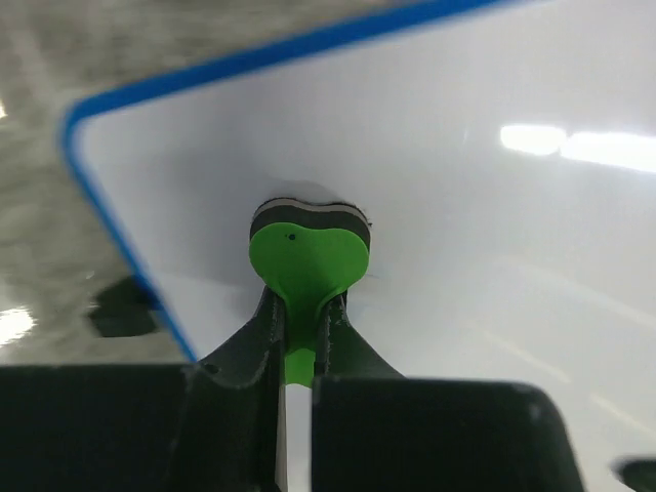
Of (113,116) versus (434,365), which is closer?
(113,116)

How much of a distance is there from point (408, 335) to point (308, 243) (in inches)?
2.72

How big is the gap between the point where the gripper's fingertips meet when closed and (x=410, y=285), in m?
0.038

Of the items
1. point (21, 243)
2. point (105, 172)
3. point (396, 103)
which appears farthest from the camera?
point (21, 243)

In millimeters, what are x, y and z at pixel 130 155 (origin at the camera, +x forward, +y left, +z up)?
(131, 64, 31)

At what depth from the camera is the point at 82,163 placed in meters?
0.135

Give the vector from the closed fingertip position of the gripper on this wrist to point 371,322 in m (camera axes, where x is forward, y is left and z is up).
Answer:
(0.011, -0.024, -0.012)

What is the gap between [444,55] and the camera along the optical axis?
4.09 inches

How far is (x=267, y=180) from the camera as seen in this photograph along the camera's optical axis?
13.1cm

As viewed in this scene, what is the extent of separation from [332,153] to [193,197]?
2.03 inches

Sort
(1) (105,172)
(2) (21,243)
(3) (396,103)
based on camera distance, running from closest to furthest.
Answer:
(3) (396,103) → (1) (105,172) → (2) (21,243)

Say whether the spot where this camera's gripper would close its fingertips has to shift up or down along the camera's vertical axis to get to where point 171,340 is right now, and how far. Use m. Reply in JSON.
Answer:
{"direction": "down", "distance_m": 0.030}

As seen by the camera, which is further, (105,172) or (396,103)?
(105,172)

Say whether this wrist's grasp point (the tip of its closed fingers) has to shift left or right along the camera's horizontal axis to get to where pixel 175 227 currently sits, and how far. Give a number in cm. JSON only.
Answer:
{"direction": "left", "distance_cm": 4.9}

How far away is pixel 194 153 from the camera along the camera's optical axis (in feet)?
0.422

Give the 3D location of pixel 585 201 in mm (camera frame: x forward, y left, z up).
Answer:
(123, -81, 15)

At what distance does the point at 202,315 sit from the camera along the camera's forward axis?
0.550ft

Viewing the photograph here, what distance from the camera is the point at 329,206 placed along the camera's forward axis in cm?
12.7

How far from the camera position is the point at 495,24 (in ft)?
0.325

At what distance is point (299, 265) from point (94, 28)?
0.119m

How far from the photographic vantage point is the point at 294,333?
0.317 ft

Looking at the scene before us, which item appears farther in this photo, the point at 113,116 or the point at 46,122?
the point at 46,122

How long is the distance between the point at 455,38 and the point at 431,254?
6.9 cm

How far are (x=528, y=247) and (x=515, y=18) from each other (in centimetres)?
7.1

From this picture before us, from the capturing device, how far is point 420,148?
118 mm

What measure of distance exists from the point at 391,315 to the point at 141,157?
10.6 cm

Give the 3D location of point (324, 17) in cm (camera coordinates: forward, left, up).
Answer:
(19.2, 0.1, 11.1)
